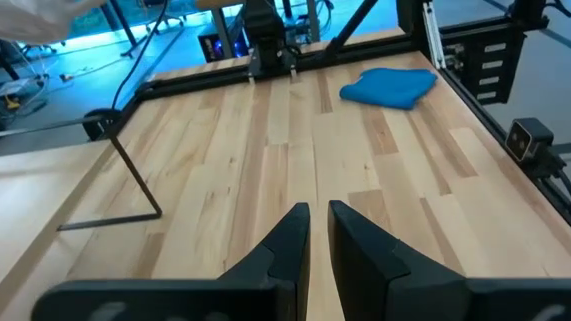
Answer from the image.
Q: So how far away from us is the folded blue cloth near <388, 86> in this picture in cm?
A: 66.8 centimeters
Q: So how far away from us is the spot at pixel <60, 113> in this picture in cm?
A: 328.0 centimeters
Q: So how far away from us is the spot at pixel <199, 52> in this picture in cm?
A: 374.0 centimeters
